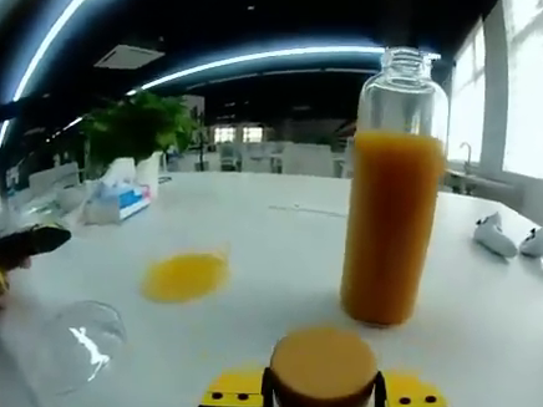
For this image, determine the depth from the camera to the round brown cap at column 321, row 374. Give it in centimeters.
Somewhere near 8.0 cm.
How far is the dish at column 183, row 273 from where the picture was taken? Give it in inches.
10.7 in, roughly.
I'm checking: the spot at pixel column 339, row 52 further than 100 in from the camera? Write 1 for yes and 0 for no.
1
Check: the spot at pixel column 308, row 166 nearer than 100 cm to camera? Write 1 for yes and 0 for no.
0
